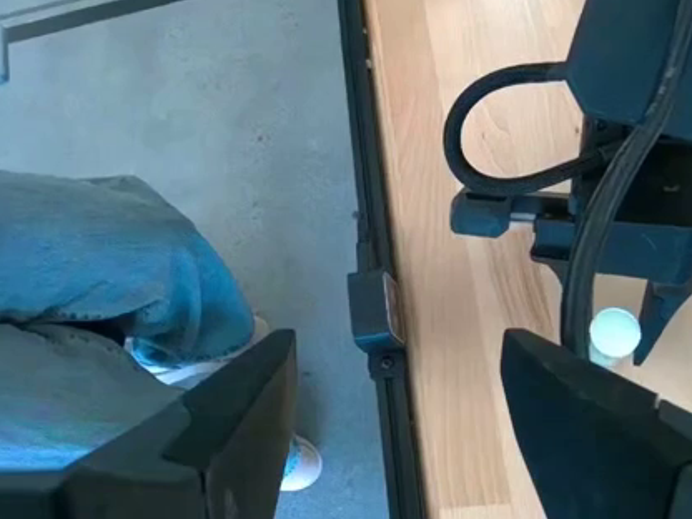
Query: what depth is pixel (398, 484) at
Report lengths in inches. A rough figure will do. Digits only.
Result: 14
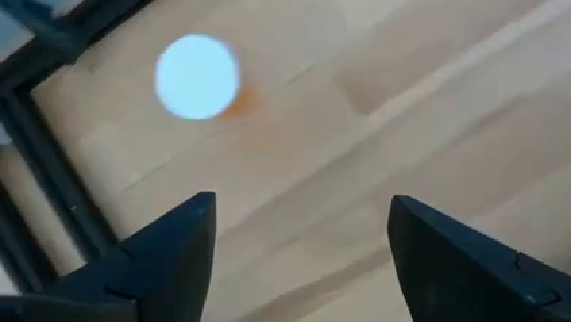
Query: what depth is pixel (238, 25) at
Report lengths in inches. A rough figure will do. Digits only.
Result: 11
